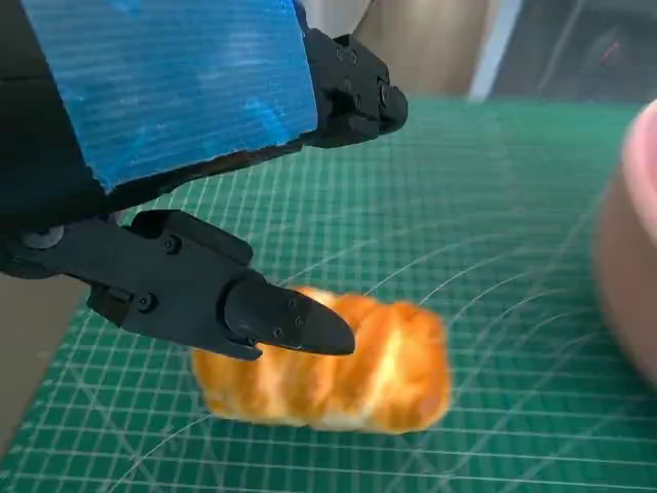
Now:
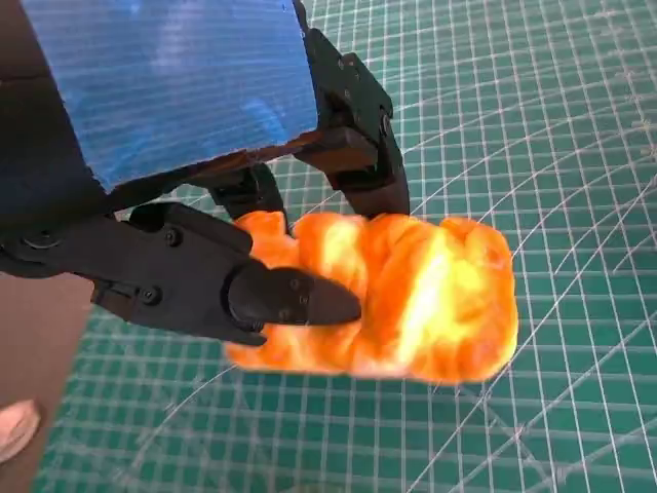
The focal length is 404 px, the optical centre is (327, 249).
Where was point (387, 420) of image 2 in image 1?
[342, 469]
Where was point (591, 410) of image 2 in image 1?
[500, 458]
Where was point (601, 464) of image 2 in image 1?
out of view
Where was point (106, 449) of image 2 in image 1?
out of view
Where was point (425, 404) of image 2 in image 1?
[374, 454]
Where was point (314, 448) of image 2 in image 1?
out of view
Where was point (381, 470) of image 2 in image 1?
out of view
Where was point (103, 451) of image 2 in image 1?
out of view
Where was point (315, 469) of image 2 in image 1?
out of view
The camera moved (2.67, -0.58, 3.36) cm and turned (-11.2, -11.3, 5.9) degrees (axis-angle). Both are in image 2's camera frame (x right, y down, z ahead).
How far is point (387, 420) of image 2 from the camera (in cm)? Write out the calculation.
In image 1: (342, 469)
Lens distortion: small
Corrected for the turn = (342, 469) rotated by (11.2, 11.3, -5.9) degrees = (437, 374)
Parallax in x = 437 - 387 = 50 px
Pixels from centre = 437 - 327 = 110 px
Depth = (focal length * move right - pixels from centre * move ahead) / parallax = (404 * 2.67 - 110 * 3.36) / 50 = (1078.68 - 369.6) / 50 = 709.08 / 50 = 14.2 cm
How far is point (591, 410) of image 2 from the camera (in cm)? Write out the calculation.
In image 1: (500, 458)
Lens distortion: small
Corrected for the turn = (500, 458) rotated by (11.2, 11.3, -5.9) degrees = (604, 360)
Parallax in y = 360 - 410 = -50 px
Pixels from centre = 360 - 249 = 111 px
Depth = (focal length * move down - pixels from centre * move ahead) / parallax = (404 * (-0.58) - 111 * 3.36) / (-50) = (-234.32 - 372.96) / (-50) = -607.28 / (-50) = 12.1 cm
